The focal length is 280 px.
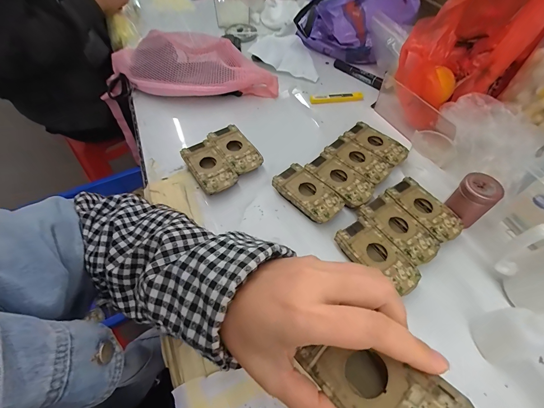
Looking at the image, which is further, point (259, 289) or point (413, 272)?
point (413, 272)

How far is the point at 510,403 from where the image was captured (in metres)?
0.261

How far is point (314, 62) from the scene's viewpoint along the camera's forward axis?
0.598 metres

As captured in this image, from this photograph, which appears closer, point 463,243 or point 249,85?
point 463,243

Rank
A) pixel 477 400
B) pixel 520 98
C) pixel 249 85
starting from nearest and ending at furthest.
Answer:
1. pixel 477 400
2. pixel 520 98
3. pixel 249 85

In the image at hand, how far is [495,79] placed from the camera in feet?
1.328

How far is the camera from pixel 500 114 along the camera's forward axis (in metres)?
0.369

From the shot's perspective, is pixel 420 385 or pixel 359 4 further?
pixel 359 4

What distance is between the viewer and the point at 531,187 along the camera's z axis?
1.116 ft

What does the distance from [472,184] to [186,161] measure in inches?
14.85

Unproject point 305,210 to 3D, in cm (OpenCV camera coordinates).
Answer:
(4.4, 0.9, 36.4)

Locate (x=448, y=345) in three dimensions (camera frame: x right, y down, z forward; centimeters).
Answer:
(18.7, 15.0, 29.6)

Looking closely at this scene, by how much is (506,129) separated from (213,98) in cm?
45.4

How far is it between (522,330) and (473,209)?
0.149 metres

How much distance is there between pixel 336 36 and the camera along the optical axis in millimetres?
574

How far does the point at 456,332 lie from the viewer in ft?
0.997

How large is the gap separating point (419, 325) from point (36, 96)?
0.825 metres

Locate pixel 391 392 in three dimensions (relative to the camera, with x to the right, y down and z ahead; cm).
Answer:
(6.4, 10.1, 14.9)

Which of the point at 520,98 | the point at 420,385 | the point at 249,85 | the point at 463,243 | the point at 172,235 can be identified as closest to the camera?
the point at 420,385

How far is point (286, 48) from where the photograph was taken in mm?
621

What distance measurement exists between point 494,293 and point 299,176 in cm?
27.2

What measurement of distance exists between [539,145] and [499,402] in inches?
12.27

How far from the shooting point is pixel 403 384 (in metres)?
0.149
